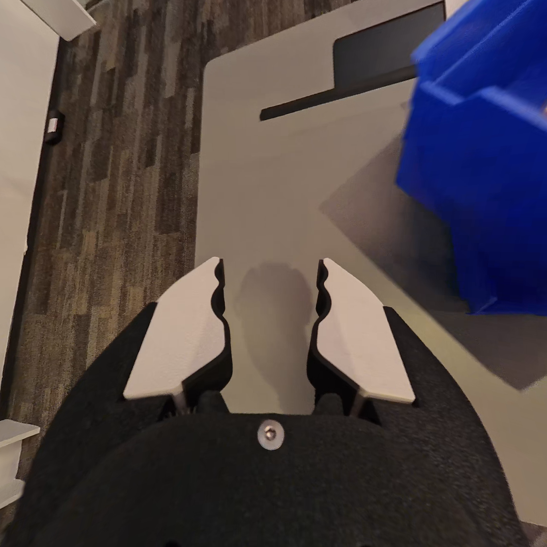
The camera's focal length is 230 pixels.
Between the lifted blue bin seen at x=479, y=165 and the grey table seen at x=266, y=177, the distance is 34.0 cm.
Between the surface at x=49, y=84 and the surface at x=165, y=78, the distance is 132.9 cm.
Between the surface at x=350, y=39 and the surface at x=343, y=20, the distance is 4.5 cm.
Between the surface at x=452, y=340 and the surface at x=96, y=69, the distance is 304.8 cm.
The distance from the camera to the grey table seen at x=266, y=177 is 41.2 cm.
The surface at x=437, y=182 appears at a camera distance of 15.2 cm.
